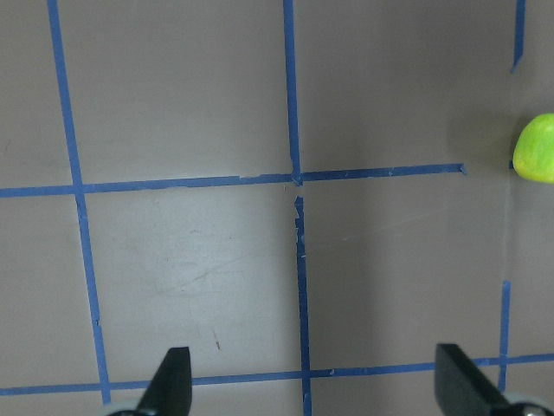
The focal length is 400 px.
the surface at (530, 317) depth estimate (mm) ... 482
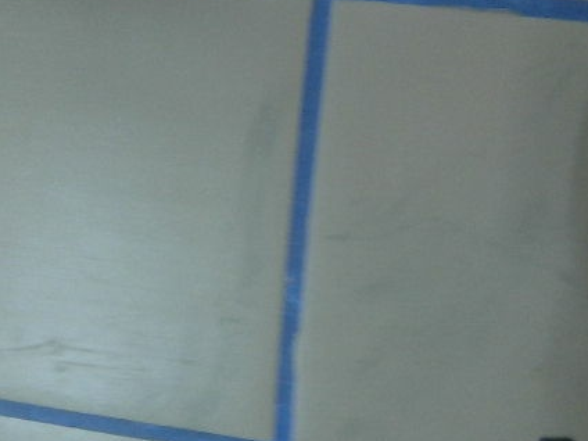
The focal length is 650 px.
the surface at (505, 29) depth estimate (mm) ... 297
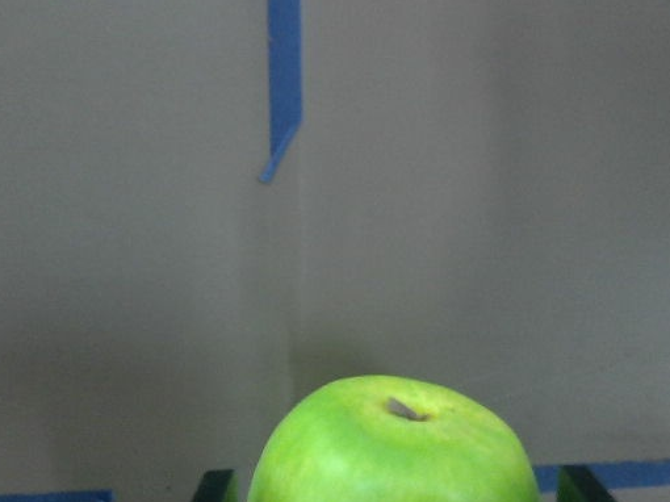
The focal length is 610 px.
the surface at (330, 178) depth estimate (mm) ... 191
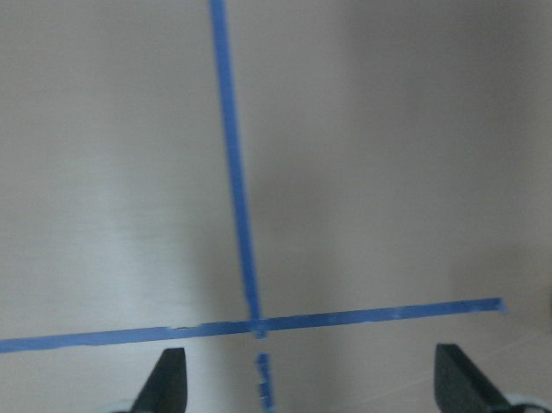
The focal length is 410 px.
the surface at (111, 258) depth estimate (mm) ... 302
